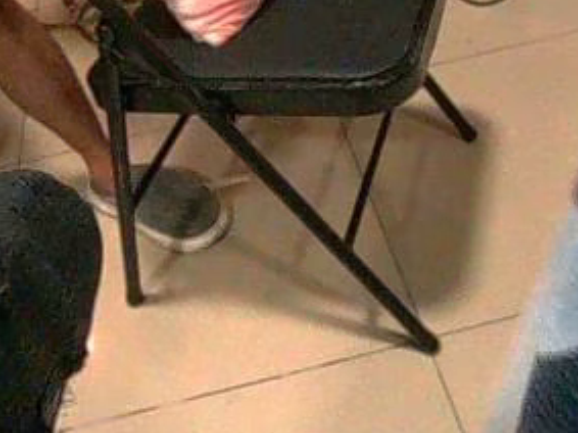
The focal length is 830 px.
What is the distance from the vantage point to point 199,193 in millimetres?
1239

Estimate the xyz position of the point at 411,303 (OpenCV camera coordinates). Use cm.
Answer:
(15.7, 10.8, 105.8)

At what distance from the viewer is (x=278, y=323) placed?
41.89 inches

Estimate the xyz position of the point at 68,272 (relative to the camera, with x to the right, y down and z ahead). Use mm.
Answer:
(-23, 6, 87)

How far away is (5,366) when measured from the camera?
0.241ft

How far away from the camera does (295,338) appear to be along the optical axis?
104.4cm

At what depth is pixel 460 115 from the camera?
4.114 feet

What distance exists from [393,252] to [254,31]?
1.253 feet

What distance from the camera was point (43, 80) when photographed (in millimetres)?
1115

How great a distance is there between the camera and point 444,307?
3.416ft

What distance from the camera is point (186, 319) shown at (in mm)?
1097

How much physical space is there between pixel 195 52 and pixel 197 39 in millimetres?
20

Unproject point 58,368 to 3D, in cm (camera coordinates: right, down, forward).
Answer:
(-2.3, 1.5, 8.3)

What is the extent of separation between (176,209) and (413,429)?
483 mm

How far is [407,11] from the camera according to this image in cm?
88.3

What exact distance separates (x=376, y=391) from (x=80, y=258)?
915 millimetres
